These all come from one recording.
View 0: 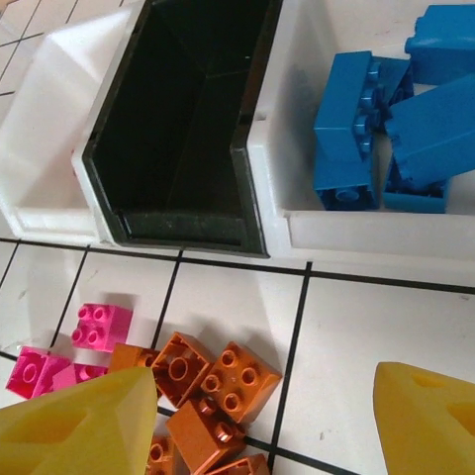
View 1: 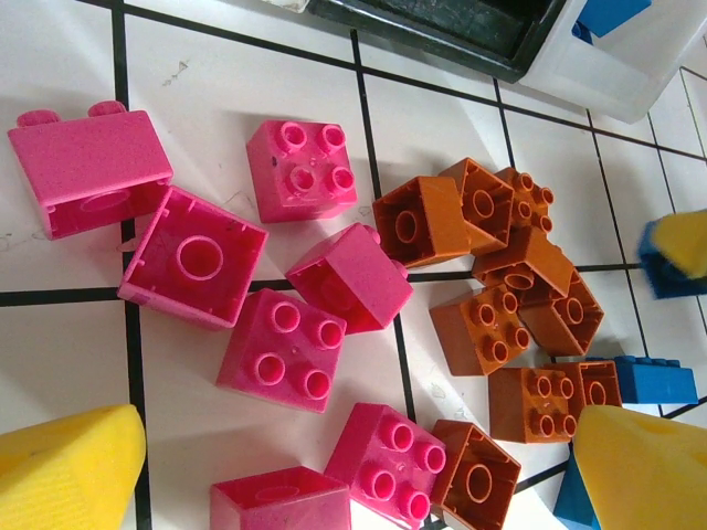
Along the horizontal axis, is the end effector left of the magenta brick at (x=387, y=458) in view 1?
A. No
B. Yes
B.
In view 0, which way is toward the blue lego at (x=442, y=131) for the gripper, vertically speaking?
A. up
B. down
A.
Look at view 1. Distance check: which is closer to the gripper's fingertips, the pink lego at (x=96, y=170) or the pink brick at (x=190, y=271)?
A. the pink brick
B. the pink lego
A.
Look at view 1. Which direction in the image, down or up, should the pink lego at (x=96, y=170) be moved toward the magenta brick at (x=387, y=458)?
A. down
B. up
A.
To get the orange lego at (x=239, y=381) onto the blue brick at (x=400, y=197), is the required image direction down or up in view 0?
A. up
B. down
A.
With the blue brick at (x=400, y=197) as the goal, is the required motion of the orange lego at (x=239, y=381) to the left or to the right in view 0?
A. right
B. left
A.
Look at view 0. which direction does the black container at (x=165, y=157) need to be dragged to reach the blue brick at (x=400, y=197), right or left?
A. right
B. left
A.
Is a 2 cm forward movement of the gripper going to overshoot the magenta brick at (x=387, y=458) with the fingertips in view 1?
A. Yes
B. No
B.
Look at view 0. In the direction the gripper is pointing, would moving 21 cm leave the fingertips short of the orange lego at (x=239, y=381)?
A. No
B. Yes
A.
